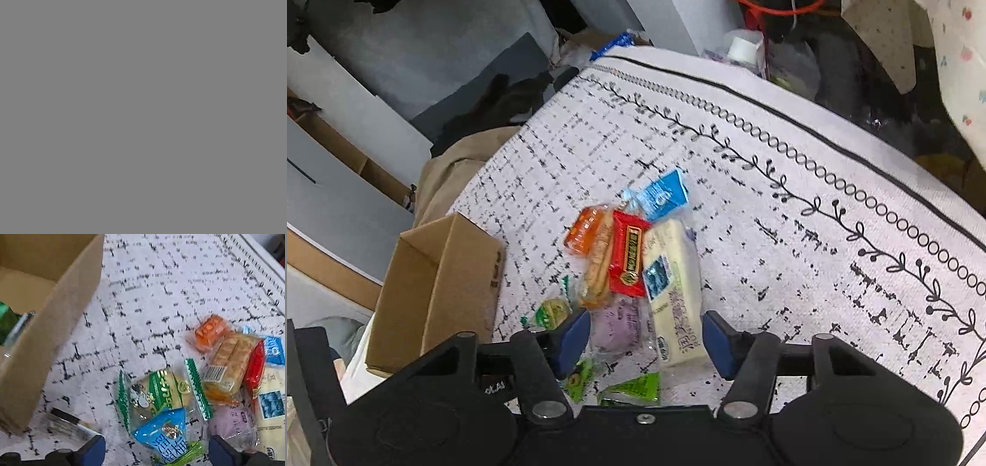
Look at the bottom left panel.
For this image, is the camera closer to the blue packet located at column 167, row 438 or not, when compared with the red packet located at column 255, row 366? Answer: Yes
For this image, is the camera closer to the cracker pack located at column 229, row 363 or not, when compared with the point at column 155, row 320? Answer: Yes
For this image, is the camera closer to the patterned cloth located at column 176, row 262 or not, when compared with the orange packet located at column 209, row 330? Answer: No
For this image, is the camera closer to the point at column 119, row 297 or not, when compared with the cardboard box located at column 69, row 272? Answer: No
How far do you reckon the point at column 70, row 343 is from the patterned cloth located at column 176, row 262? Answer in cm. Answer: They're about 20.6 centimeters apart.
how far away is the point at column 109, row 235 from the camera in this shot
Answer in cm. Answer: Maybe 37.5 centimeters.
